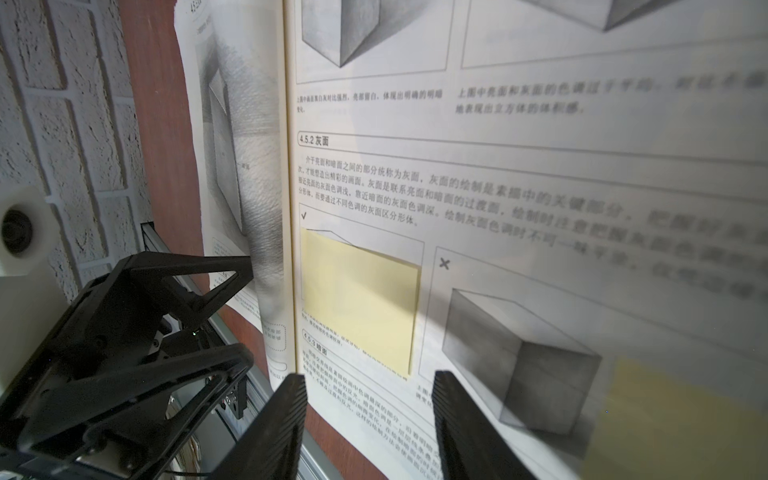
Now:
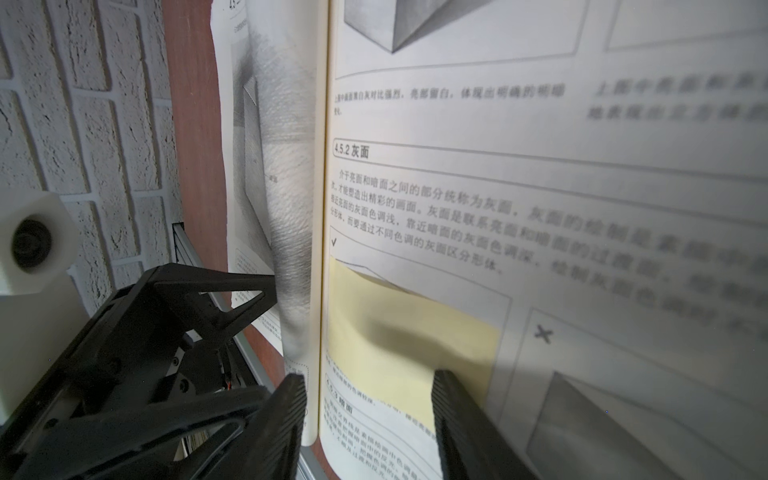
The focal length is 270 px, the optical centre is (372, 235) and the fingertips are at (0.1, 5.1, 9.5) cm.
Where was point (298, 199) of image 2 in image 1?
[268, 182]
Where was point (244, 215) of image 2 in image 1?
[218, 204]
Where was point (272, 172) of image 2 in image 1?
[244, 160]
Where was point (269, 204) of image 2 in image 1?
[242, 188]
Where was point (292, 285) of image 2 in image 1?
[267, 256]
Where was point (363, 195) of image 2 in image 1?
[326, 174]
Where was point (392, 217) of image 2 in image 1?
[346, 190]
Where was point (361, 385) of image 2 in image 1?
[333, 327]
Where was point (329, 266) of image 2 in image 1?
[300, 235]
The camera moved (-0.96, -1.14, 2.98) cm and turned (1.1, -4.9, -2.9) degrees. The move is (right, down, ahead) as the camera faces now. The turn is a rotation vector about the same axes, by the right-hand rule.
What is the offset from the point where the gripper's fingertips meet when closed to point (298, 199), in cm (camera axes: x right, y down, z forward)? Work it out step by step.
In image 1: (268, 182)
Lens distortion: small, but non-square pixels can throw off triangulation
Estimated depth ≈ 12.5 cm
Right of the camera = (x − centre x) × depth / focal length = (298 − 372) × 12.5 / 270 = -3.4 cm
Down from the camera = (y − centre y) × depth / focal length = (199 − 235) × 12.5 / 270 = -1.7 cm
Offset = (right, down, depth) − fingertips = (-3.4, -1.7, 12.5) − (0.1, 5.1, 9.5) = (-3.5, -6.8, 3.0) cm
Between the fingers? no
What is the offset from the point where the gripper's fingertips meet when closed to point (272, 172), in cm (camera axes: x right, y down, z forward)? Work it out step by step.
In image 1: (244, 160)
Lens distortion: small
Without the rotation = (244, 160) rotated by (-1.1, 4.9, 2.9) degrees = (275, 163)
Disparity in y = 163 − 172 = -9 px, too small to triangulate
Estimated depth ≈ 12.5 cm
Right of the camera ≈ -4.6 cm
Down from the camera ≈ -2.7 cm
Offset = (right, down, depth) − fingertips = (-4.6, -2.7, 12.5) − (0.1, 5.1, 9.5) = (-4.7, -7.8, 3.0) cm
Between the fingers? no
